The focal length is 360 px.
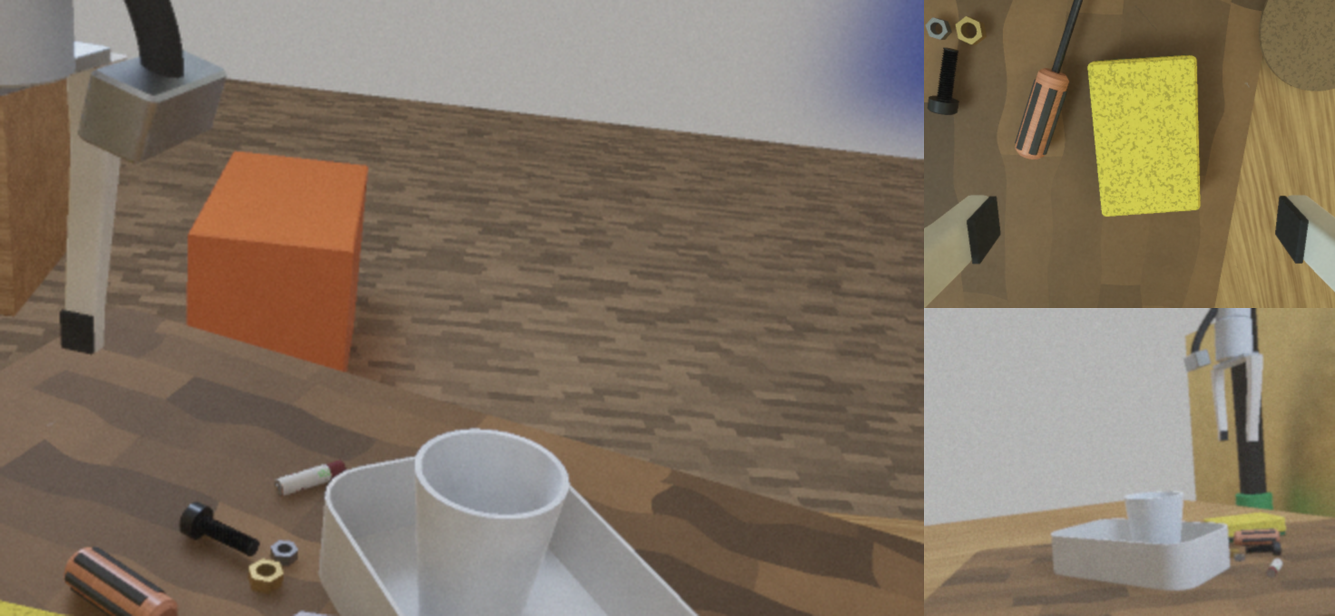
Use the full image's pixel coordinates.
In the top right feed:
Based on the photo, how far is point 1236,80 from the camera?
0.261 m

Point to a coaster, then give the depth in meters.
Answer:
[1322,25], 0.246 meters

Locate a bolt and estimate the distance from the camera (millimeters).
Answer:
[946,86], 250 millimeters

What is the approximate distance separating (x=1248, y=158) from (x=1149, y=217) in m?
0.091

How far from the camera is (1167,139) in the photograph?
24.5cm

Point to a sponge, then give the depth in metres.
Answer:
[1146,134], 0.244 metres

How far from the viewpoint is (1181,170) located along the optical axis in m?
0.251

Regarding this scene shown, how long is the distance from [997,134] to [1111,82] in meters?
0.100

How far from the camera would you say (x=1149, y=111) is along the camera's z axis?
239 millimetres

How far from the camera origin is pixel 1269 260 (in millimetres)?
307

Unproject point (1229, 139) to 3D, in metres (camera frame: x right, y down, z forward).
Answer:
(0.077, -0.011, 0.275)

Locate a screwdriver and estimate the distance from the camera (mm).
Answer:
(1047,94), 242 mm

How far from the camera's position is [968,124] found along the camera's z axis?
10.67 inches

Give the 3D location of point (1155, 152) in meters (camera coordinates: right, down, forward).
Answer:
(0.018, -0.001, 0.248)

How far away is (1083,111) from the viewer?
0.268 meters

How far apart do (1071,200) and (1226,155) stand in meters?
0.126

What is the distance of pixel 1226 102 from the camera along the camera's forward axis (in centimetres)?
26.6

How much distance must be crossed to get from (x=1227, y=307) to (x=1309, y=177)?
0.134 meters
